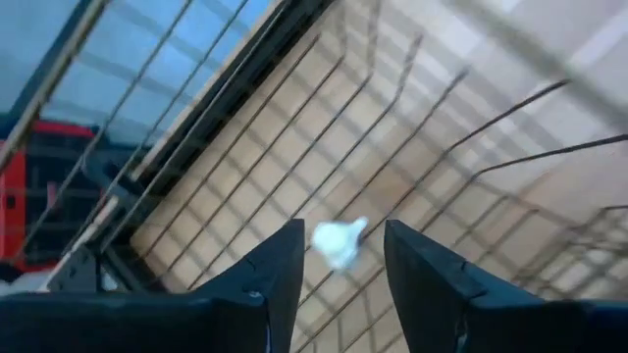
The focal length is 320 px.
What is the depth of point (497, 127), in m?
0.214
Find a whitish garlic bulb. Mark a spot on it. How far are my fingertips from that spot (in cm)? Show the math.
Where the fingertips would meet: at (346, 235), depth ≈ 11.0 cm
Whitish garlic bulb: at (338, 243), depth ≈ 22.0 cm
Ahead = object depth - fingertip depth = 22.0 - 11.0 = 11.0 cm
Right of the fingertips ≈ 0.5 cm
Down from the fingertips ≈ 2.5 cm
Total distance = sqrt(ahead^2 + right^2 + down^2) = sqrt(11.0^2 + 0.5^2 + 2.5^2) = 11.3 cm
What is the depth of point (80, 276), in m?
0.281
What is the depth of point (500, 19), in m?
0.210
